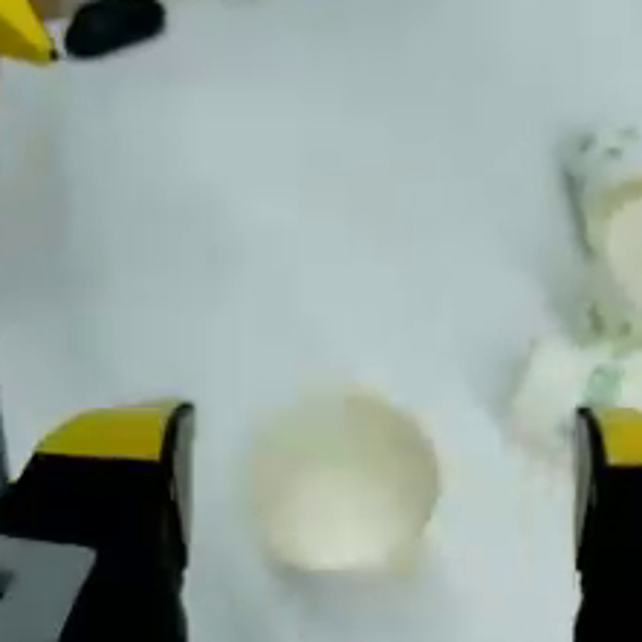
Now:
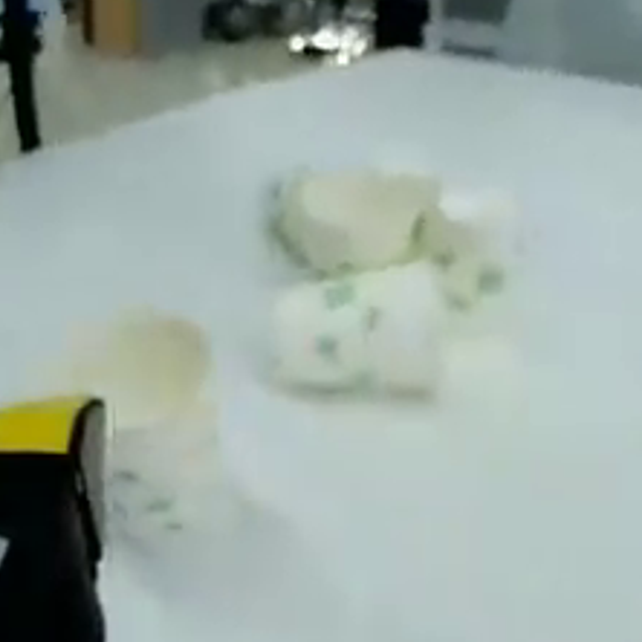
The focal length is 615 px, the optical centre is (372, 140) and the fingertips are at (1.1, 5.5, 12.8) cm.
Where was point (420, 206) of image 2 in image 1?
out of view
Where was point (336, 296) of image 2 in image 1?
[601, 381]
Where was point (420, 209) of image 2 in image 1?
out of view
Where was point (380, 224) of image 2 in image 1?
out of view
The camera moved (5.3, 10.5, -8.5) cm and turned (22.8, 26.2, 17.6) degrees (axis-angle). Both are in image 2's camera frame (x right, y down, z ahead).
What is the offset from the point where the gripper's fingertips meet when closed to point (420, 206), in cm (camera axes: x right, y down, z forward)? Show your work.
Match in image 1: out of view, so can't triangulate
Depth by eye: about 35.8 cm
Right of the camera = (x - centre x) * depth / focal length = (420 - 372) * 35.8 / 615 = 2.8 cm
Down from the camera = (y - centre y) * depth / focal length = (206 - 140) * 35.8 / 615 = 3.8 cm
Offset = (right, down, depth) - fingertips = (2.8, 3.8, 35.8) - (1.1, 5.5, 12.8) = (1.7, -1.7, 23.0) cm
Between the fingers? no
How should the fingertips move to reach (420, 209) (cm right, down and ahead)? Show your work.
Match in image 1: out of view, so can't triangulate
Depth by eye: about 35.5 cm
Right of the camera = (x - centre x) * depth / focal length = (420 - 372) * 35.5 / 615 = 2.8 cm
Down from the camera = (y - centre y) * depth / focal length = (209 - 140) * 35.5 / 615 = 4.0 cm
Offset = (right, down, depth) - fingertips = (2.8, 4.0, 35.5) - (1.1, 5.5, 12.8) = (1.7, -1.5, 22.7) cm
Between the fingers? no
